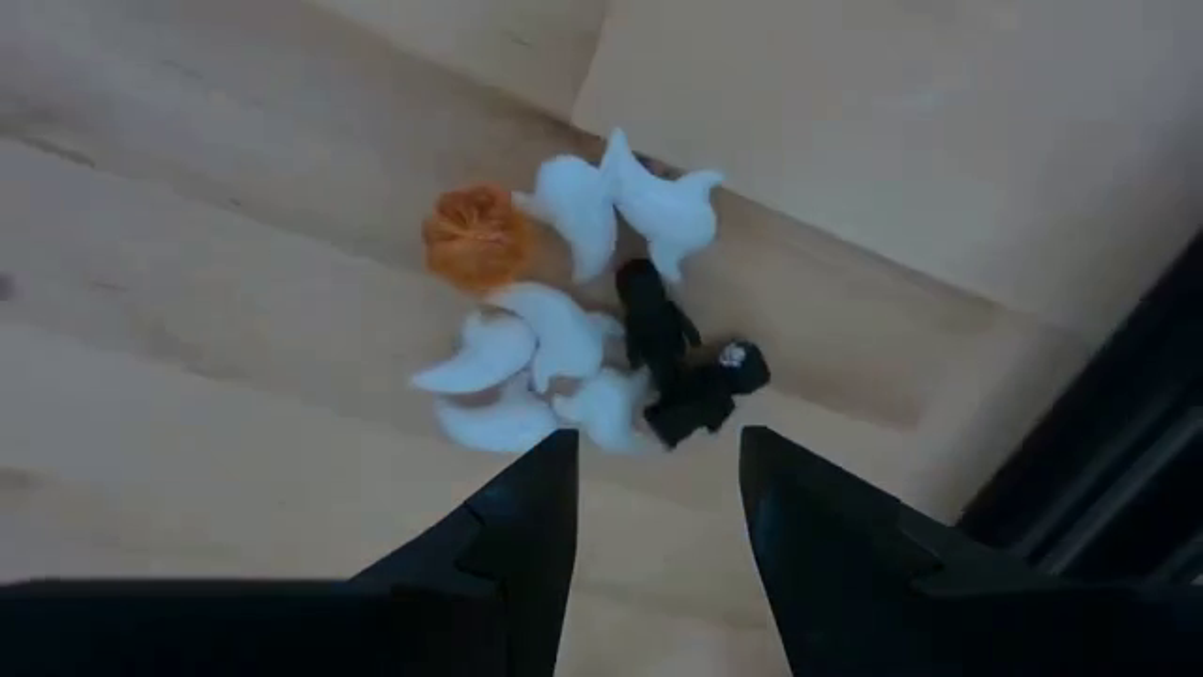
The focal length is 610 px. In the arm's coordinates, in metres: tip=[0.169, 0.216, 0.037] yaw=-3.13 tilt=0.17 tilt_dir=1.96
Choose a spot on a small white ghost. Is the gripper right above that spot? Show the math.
Small white ghost: pixel (666, 207)
Where the gripper would land: (641, 336)
Error right in the image ≈ 0.004 m
Error up in the image ≈ 0.031 m
Image right, in the arm's axes = (cos(yaw), sin(yaw)) = (cos(-3.13), sin(-3.13)) = (-1.000, -0.012)
Image up, in the arm's axes = (-sin(yaw), cos(yaw)) = (0.012, -1.000)
Move = error right * image right + error up * image up = 0.004 * (-1.000, -0.012) + 0.031 * (0.012, -1.000) = (-0.004, -0.031) m
Target = tip + move = (0.169, 0.216) + (-0.004, -0.031) = (0.165, 0.185) m
Length of the move = sqrt((-0.004)^2 + (-0.031)^2) = 0.031 m
Lined up (within 0.02 m)? 0.031 >= 0.02, so no
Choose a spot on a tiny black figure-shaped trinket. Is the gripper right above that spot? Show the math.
Tiny black figure-shaped trinket: pixel (696, 405)
Where the gripper would land: (641, 336)
Error right in the image ≈ 0.014 m
Error up in the image ≈ -0.018 m
Image right, in the arm's axes = (cos(yaw), sin(yaw)) = (cos(-3.13), sin(-3.13)) = (-1.000, -0.012)
Image up, in the arm's axes = (-sin(yaw), cos(yaw)) = (0.012, -1.000)
Move = error right * image right + error up * image up = 0.014 * (-1.000, -0.012) + (-0.018) * (0.012, -1.000) = (-0.014, 0.018) m
Target = tip + move = (0.169, 0.216) + (-0.014, 0.018) = (0.155, 0.234) m
Length of the move = sqrt((-0.014)^2 + 0.018^2) = 0.023 m
Lined up (within 0.02 m)? 0.023 >= 0.02, so no
